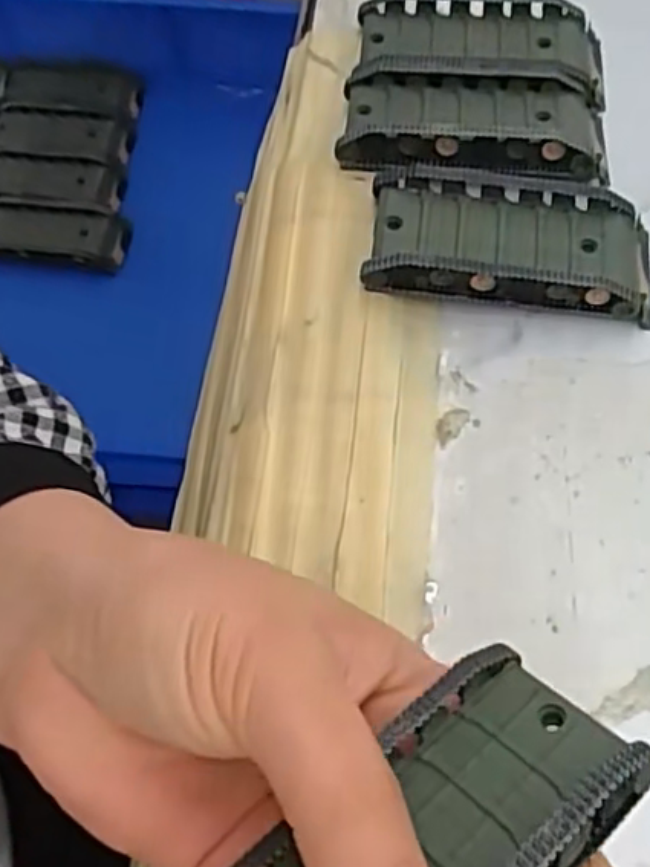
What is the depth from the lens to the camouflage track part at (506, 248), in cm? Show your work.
Edges: (373, 223), (649, 261)
Actual size across the view ≈ 9.5 cm
Size in pixels = √((649 - 373)² + (261 - 223)²) = 279 px
Focal length ≈ 890 px
Depth = focal length × actual size / size in pixels = 890 × 9.5 / 279 = 30.3 cm
